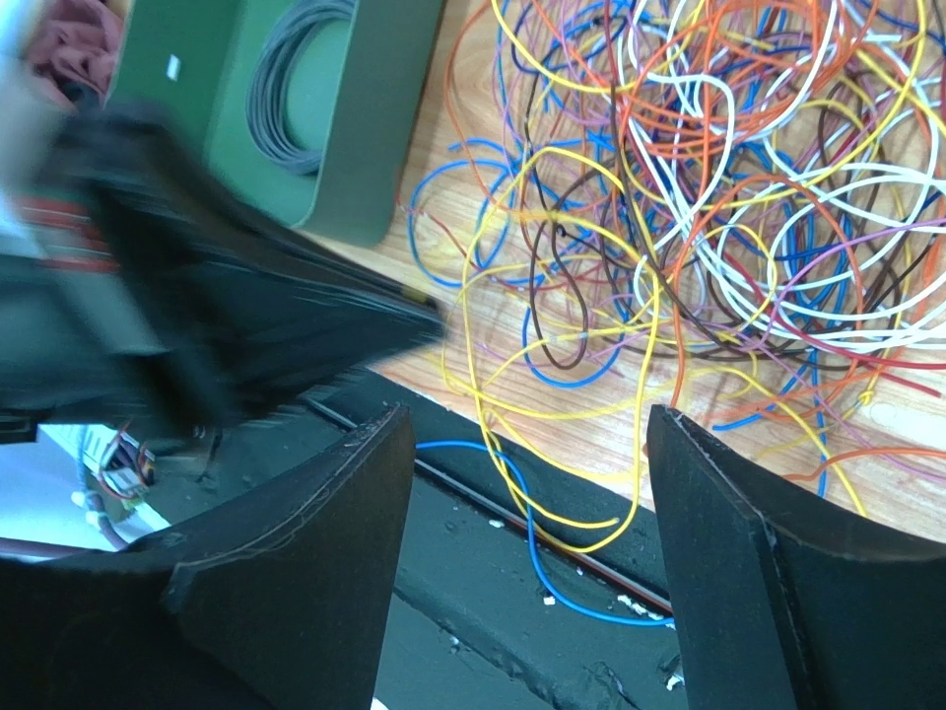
Identify whether the snarl at column 796, row 193 is left or right of the gripper in the image.
Right
Report the distance the snarl at column 796, row 193 lies ahead of the fingertips along the gripper's heading. Use cm. A rough figure will do.
13 cm
